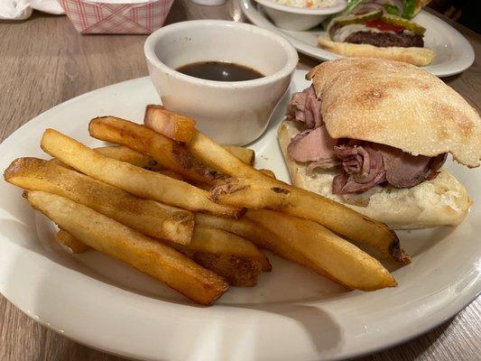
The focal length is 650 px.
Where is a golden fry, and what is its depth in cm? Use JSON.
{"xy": [131, 246], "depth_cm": 31.6}
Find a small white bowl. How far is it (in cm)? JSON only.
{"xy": [220, 97], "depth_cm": 40.4}
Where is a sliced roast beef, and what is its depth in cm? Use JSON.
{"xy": [352, 153], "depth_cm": 39.0}
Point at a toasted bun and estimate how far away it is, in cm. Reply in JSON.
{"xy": [384, 199], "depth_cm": 39.7}
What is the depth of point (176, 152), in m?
0.353
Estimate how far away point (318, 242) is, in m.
0.318
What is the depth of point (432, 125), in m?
0.378
